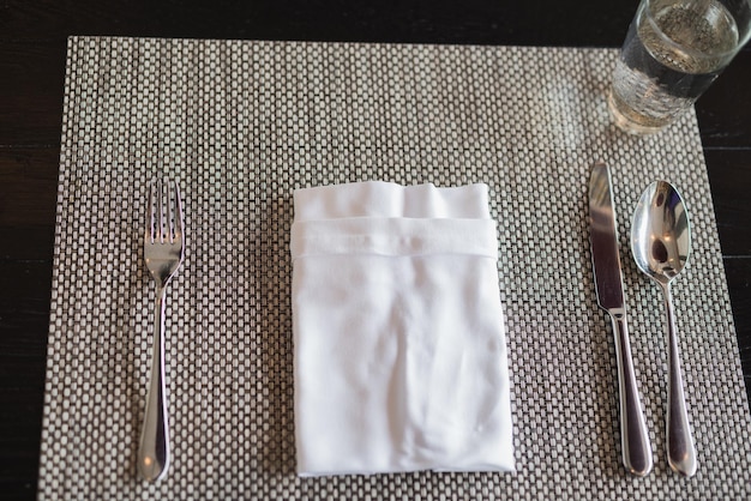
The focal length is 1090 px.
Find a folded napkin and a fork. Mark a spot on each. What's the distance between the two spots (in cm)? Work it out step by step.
Folded napkin: pixel (398, 331), depth ≈ 68.3 cm
Fork: pixel (162, 273), depth ≈ 70.6 cm
Difference across the image ≈ 15.7 cm
Depth difference = 70.6 - 68.3 = 2.3 cm
Distance = √(difference across the image² + depth difference²) = √(15.7² + 2.3²) = 15.9 cm
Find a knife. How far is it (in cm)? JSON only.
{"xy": [618, 319], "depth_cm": 71.5}
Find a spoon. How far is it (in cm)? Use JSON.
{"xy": [662, 267], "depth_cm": 73.1}
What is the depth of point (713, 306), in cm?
73.4
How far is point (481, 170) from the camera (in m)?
0.757
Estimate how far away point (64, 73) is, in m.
0.773
